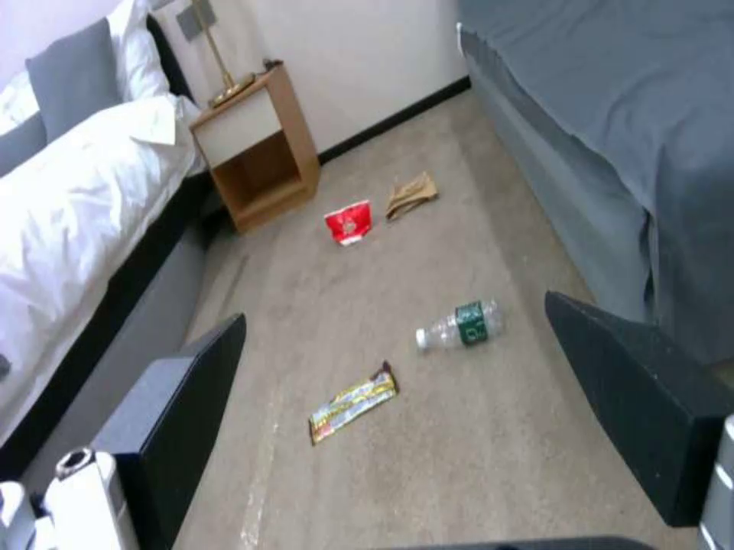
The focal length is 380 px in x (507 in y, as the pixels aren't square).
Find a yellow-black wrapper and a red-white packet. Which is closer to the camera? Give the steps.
Yellow-black wrapper: at (354, 401), depth ≈ 82.2 cm
Red-white packet: at (349, 221), depth ≈ 130.5 cm
Comparison: 82.2 < 130.5
Answer: yellow-black wrapper
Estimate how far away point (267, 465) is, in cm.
80.8
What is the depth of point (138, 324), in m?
1.19
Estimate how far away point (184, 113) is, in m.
1.75
